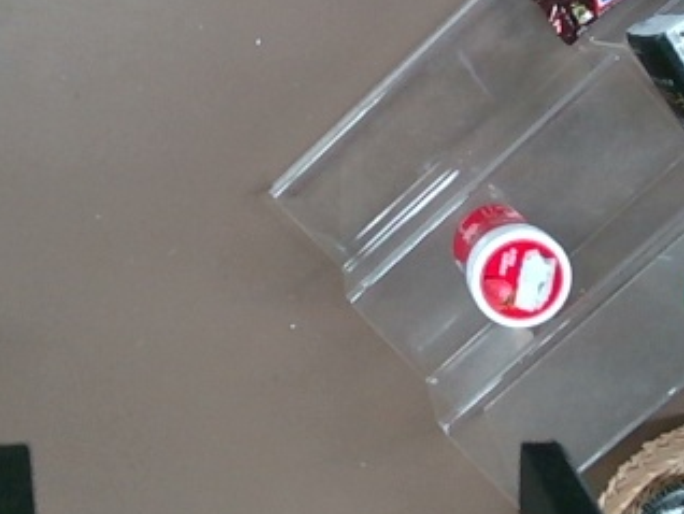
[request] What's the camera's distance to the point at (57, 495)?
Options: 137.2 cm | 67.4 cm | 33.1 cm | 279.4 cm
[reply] 67.4 cm
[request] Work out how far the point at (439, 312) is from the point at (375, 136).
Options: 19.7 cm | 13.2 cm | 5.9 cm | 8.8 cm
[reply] 13.2 cm
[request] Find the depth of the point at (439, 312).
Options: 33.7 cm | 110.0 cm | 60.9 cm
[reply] 60.9 cm
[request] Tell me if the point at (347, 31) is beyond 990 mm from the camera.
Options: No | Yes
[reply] No
